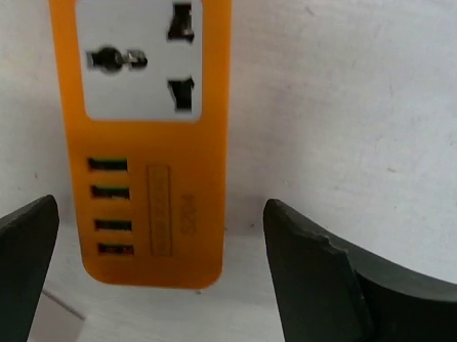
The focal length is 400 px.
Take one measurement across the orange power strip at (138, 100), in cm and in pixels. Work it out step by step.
True size ≈ 4.8 cm
Endpoints: (61, 100), (227, 100)
Apparent size = 227 - 61 = 166 px
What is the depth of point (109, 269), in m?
0.14
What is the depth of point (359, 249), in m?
0.10
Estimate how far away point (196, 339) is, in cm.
18.9
